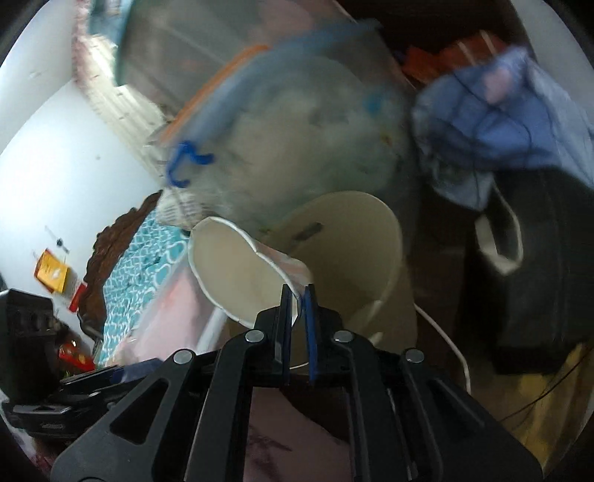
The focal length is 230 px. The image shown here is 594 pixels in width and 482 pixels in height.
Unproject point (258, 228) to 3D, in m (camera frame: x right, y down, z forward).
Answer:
(-0.082, -0.021, 0.473)

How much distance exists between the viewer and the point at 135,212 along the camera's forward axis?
77.51 inches

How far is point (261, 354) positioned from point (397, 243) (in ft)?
0.44

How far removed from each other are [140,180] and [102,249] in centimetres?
86.2

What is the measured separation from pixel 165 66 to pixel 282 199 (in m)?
0.33

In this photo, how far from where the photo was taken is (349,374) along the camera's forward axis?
0.06 m

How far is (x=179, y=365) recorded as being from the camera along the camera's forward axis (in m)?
0.06

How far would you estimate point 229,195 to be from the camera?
40.3 cm

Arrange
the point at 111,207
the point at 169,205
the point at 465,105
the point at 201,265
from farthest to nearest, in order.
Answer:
1. the point at 111,207
2. the point at 169,205
3. the point at 465,105
4. the point at 201,265

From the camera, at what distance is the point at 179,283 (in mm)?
487

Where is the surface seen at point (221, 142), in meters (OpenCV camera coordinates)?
(-0.101, -0.129, 0.275)

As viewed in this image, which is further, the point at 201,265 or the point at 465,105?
the point at 465,105

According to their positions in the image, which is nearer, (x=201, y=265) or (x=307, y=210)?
(x=201, y=265)

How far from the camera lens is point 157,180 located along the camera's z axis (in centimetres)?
215.3

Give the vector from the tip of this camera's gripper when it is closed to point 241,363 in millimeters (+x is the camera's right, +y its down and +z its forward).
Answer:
(-20, 5, -62)

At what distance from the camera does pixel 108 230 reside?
1758mm

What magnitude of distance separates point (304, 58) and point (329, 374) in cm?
25.5

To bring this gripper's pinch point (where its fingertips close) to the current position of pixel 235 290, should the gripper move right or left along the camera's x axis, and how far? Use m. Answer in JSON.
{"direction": "left", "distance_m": 0.047}

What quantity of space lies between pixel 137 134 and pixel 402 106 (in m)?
2.25

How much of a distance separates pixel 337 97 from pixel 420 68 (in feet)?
2.20

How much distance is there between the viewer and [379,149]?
0.30 meters

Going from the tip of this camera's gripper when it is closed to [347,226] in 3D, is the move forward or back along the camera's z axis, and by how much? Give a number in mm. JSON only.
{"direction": "forward", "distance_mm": 147}

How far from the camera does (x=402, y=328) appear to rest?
196 millimetres

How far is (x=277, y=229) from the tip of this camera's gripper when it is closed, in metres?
0.20

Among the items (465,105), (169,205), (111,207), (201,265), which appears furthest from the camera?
(111,207)

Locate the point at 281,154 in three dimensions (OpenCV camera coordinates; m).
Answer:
(-0.019, -0.103, 0.266)

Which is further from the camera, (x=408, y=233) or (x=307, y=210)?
(x=408, y=233)
